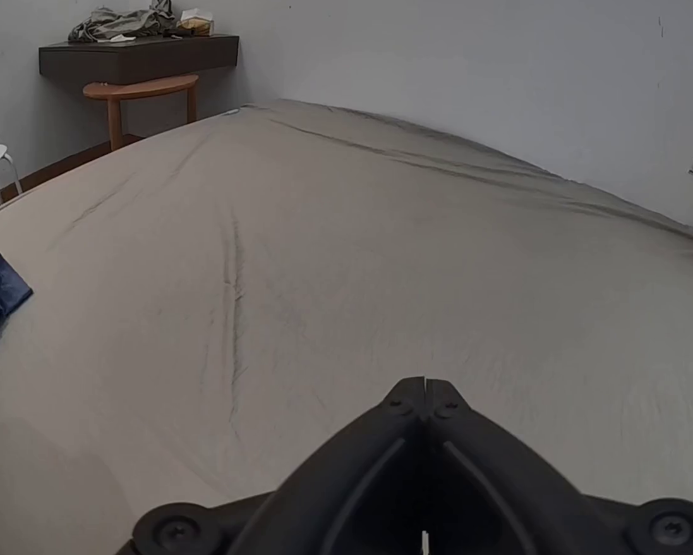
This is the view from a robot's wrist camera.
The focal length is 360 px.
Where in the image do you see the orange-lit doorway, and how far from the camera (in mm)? The camera can't see the orange-lit doorway from here.
Which one is more in the foreground, the dark shelf @ (138, 55) or the surface at (263, 221)? The surface at (263, 221)
